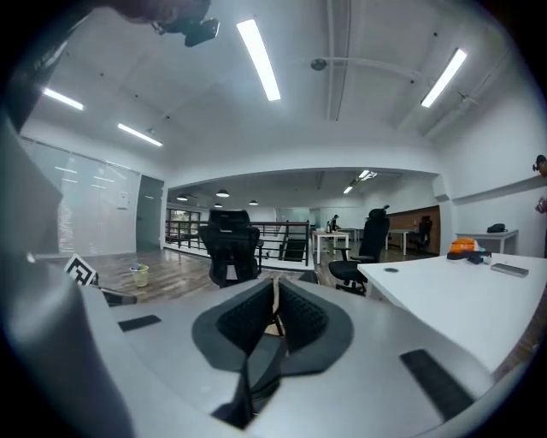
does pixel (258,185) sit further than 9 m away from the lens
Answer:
nope
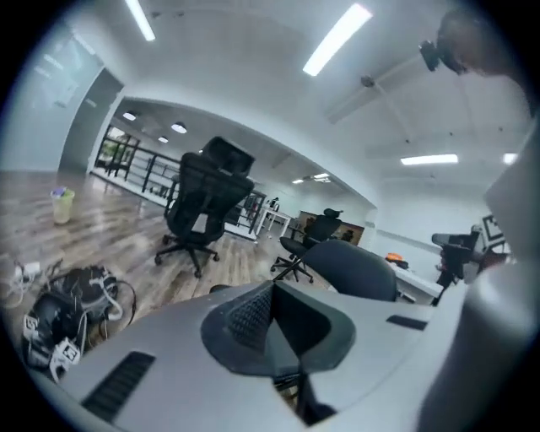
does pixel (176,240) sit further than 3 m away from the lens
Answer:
nope
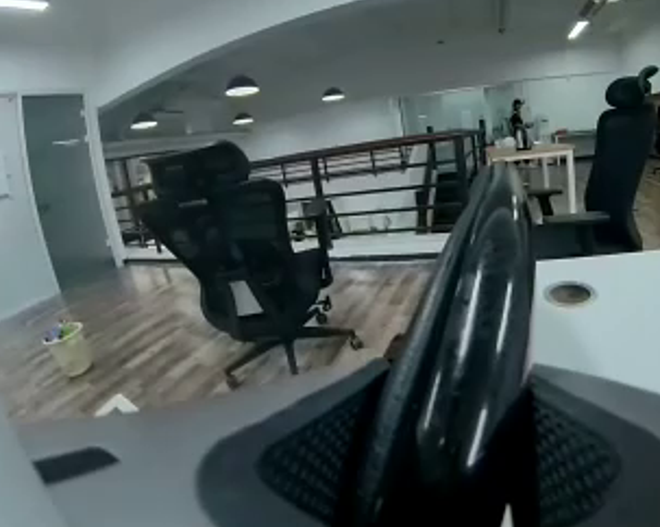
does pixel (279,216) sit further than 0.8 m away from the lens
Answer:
yep
